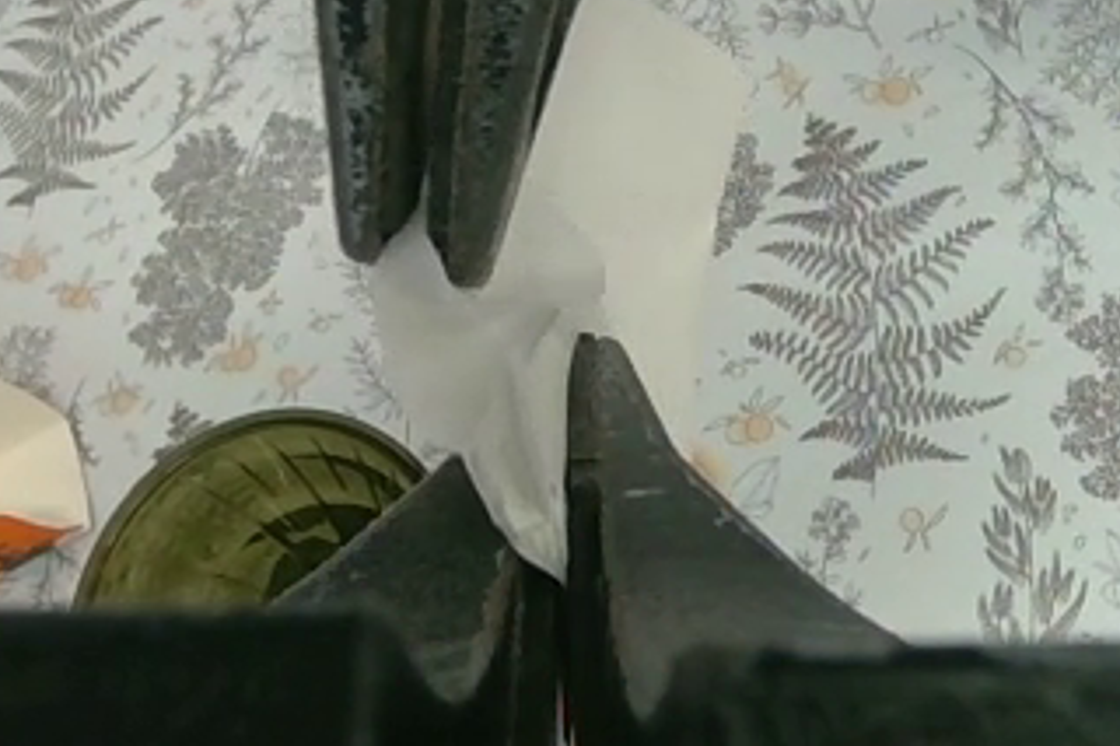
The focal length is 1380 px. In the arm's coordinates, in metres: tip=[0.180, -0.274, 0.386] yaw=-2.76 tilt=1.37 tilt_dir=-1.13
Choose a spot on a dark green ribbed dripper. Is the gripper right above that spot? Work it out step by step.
Dark green ribbed dripper: at (257, 516)
Where the gripper would land: (565, 381)
Gap right in the picture: about -0.145 m
Gap up in the picture: about 0.045 m (as if seen from straight overhead; perspective puts the point's pixel below the landing spot)
Picture right, in the arm's axes = (cos(yaw), sin(yaw)) = (cos(-2.76), sin(-2.76)) = (-0.928, -0.372)
Picture up, in the arm's axes = (-sin(yaw), cos(yaw)) = (0.372, -0.928)
Move = gap right * picture right + gap up * picture up = -0.145 * (-0.928, -0.372) + 0.045 * (0.372, -0.928) = (0.151, 0.012) m
New position = tip + move = (0.180, -0.274) + (0.151, 0.012) = (0.331, -0.262) m
Distance to move = sqrt(0.151^2 + 0.012^2) = 0.151 m
Lined up (within 0.02 m)? 0.151 >= 0.02, so no
